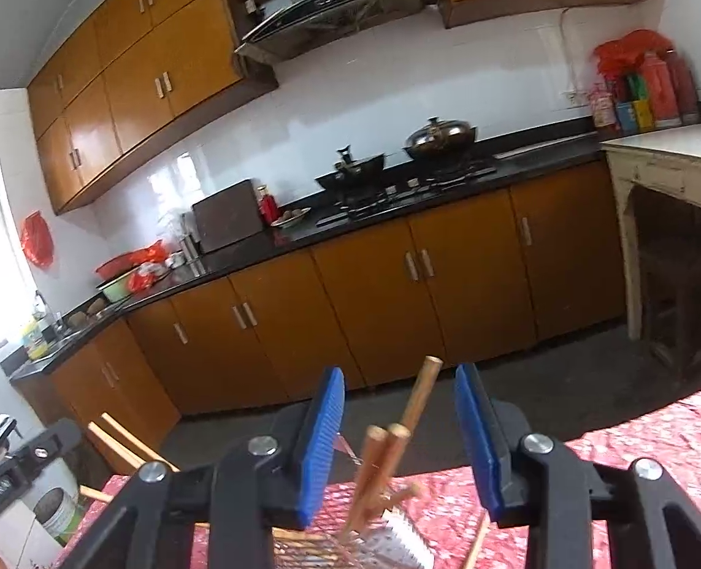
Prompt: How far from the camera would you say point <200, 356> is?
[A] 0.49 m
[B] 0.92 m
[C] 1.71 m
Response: [C] 1.71 m

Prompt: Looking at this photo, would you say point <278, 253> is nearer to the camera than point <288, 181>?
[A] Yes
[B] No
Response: [A] Yes

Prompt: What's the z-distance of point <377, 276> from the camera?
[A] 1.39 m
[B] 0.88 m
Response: [A] 1.39 m

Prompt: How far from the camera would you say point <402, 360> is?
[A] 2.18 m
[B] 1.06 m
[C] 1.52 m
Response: [C] 1.52 m

